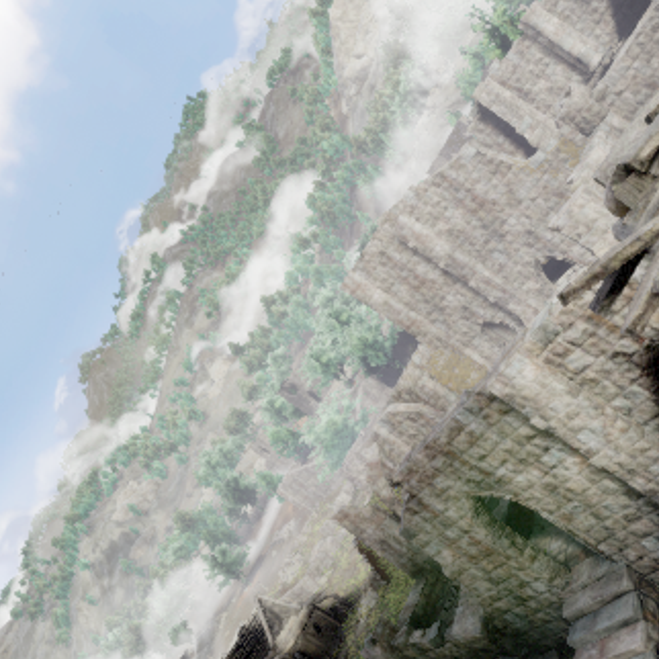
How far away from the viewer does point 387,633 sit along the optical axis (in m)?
25.6

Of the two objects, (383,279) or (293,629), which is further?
(293,629)

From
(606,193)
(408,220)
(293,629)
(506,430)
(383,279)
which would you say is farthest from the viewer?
(293,629)

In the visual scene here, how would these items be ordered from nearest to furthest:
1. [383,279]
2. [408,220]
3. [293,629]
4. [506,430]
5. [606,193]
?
[606,193]
[506,430]
[408,220]
[383,279]
[293,629]

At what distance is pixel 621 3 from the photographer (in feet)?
125

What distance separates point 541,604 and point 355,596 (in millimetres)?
34380

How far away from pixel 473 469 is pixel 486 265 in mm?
20670

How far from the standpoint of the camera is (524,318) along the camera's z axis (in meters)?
37.6

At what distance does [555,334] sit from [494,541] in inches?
293

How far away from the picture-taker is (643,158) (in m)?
7.76

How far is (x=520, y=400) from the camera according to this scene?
16.8 m

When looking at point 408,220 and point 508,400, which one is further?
point 408,220

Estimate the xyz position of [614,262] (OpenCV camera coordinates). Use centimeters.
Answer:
(272, -60, 693)

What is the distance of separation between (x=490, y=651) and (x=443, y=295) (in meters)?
21.8

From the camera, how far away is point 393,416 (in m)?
32.6

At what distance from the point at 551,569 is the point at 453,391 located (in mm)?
17895

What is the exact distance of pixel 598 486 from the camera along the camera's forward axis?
58.0ft

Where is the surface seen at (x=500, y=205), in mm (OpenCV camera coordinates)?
(8474, -6125, 35958)

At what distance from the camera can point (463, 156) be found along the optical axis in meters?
35.3

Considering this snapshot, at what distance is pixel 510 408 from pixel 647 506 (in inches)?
163

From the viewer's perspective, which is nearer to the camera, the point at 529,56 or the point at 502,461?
the point at 502,461

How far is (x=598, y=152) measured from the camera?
27656mm

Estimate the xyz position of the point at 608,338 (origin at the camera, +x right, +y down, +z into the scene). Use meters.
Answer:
(6.03, 0.31, 15.55)
